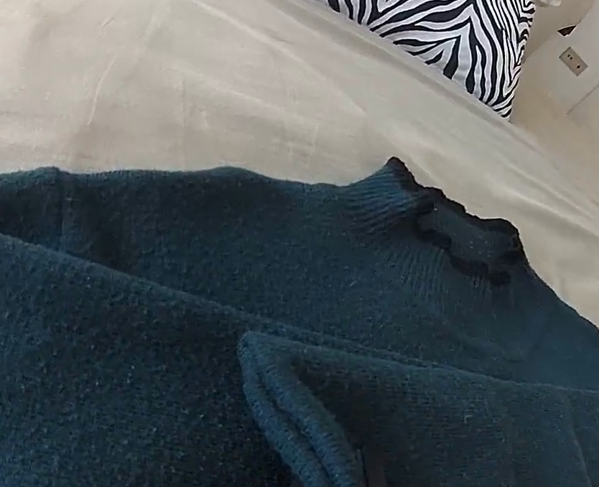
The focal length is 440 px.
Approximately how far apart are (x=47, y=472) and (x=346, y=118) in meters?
0.25

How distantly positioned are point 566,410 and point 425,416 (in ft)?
0.34

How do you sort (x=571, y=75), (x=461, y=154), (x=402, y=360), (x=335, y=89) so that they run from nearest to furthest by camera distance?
(x=402, y=360)
(x=335, y=89)
(x=461, y=154)
(x=571, y=75)

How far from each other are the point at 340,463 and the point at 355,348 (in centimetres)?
5.9

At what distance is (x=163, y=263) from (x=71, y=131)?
75mm

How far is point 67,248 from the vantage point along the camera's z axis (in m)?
0.12

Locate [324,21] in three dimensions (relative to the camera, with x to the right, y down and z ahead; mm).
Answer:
(22, -244, 435)

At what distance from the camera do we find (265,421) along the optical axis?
106mm

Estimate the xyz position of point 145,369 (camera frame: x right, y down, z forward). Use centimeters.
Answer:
(-4.0, 3.1, 10.5)

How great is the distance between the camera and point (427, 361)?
164mm

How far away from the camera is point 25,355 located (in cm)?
9.1

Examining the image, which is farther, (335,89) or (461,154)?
(461,154)

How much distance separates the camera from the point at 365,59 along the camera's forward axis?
39.8 centimetres

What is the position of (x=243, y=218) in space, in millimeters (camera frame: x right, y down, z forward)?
(-20, -9, 161)

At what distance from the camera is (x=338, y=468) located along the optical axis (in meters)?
0.09

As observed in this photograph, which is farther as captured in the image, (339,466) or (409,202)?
(409,202)

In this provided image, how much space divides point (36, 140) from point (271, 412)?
0.13 metres

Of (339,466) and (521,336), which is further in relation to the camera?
(521,336)

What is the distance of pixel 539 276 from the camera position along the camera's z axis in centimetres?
29.3

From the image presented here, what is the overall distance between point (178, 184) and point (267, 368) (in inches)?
2.93

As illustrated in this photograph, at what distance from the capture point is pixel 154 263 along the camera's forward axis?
13.3 centimetres

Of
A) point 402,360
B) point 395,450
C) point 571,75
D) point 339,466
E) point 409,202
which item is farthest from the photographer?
point 571,75

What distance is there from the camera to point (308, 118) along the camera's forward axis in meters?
0.25
